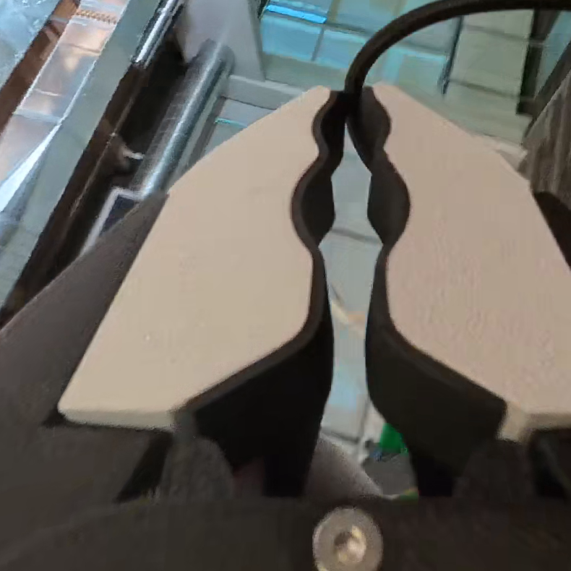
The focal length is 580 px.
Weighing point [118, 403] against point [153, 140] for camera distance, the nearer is point [118, 403].
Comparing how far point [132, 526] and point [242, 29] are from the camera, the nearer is point [132, 526].
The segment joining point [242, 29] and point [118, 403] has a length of 482 centimeters.
